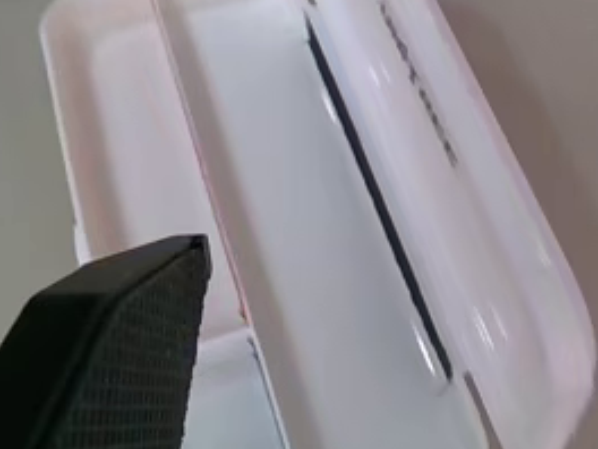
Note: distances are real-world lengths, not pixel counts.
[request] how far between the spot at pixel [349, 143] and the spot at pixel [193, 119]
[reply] About 5.1 cm, straight-line.
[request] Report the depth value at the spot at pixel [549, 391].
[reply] I'd say 15.6 cm.
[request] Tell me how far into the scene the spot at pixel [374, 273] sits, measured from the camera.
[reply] About 26.1 cm from the camera.
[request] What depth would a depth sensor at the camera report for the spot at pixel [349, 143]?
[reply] The spot at pixel [349, 143] sits about 28.1 cm away.
